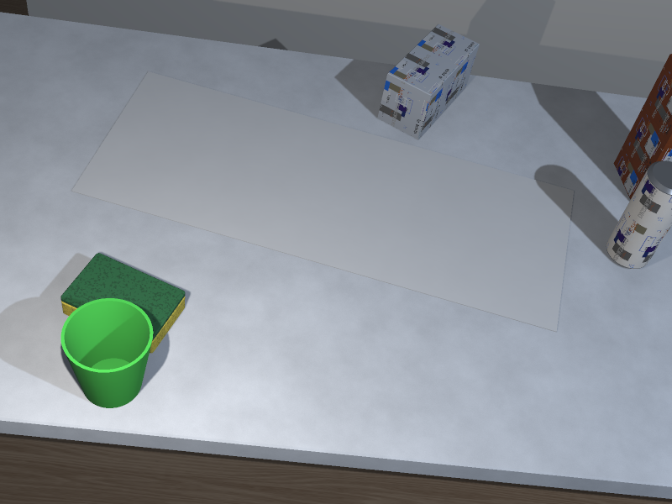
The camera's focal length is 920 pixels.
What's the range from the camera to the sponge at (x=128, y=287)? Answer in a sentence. Looking through the camera, the sponge at (x=128, y=287) is about 936 mm away.
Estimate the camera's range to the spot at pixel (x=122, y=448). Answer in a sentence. The z-distance from the camera to the spot at pixel (x=122, y=448) is 1502 mm.
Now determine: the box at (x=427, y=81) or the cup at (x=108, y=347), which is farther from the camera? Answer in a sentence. Of the box at (x=427, y=81) and the cup at (x=108, y=347), the camera is farther from the box.
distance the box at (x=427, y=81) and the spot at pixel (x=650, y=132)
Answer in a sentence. The estimated distance from the spot at pixel (x=650, y=132) to the box at (x=427, y=81) is 277 mm.
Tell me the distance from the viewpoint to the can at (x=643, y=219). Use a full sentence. The camera's distance to the can at (x=643, y=219) comes out to 1022 mm.
